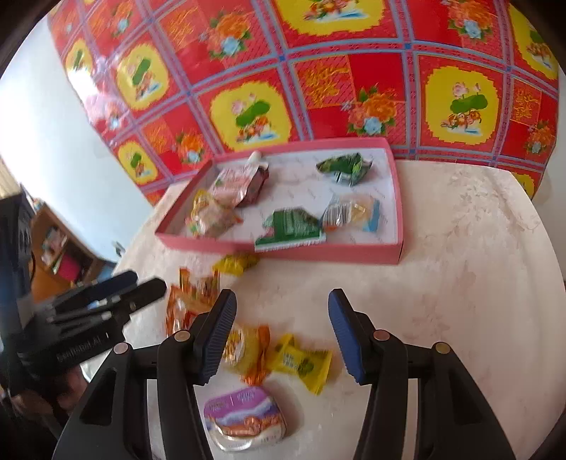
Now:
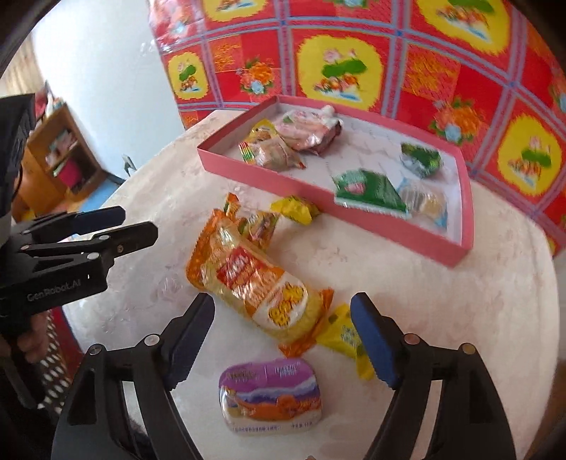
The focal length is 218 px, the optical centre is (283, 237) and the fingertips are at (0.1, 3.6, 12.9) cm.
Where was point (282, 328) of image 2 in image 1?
[233, 365]
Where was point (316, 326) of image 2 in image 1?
[260, 358]
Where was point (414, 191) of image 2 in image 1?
[336, 207]
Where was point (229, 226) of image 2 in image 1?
[182, 296]
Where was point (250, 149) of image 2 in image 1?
[193, 222]
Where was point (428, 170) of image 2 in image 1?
[353, 177]
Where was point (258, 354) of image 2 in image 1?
[224, 387]
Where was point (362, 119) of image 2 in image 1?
[286, 152]
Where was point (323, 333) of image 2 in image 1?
[272, 361]
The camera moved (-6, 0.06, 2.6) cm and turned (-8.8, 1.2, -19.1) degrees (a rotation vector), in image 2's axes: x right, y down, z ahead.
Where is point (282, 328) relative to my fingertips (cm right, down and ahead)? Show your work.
Match in image 1: (233, 365)
Lens distortion: too large to triangulate
Depth ≈ 11.3 cm
Right of the camera ≈ -0.1 cm
Down from the camera ≈ 5.1 cm
Offset = (right, down, depth) - fingertips = (-0.1, 5.1, 11.3) - (0.1, 3.6, 12.9) = (-0.2, 1.5, -1.6) cm
Would closing now pinch that exact spot? yes
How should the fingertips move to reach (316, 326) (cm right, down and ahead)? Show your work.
Match in image 1: (260, 358)
Lens distortion: too large to triangulate
Depth ≈ 11.8 cm
Right of the camera ≈ 1.9 cm
Down from the camera ≈ 5.2 cm
Offset = (right, down, depth) - fingertips = (1.9, 5.2, 11.8) - (0.1, 3.6, 12.9) = (1.8, 1.6, -1.1) cm
Would closing now pinch that exact spot? maybe
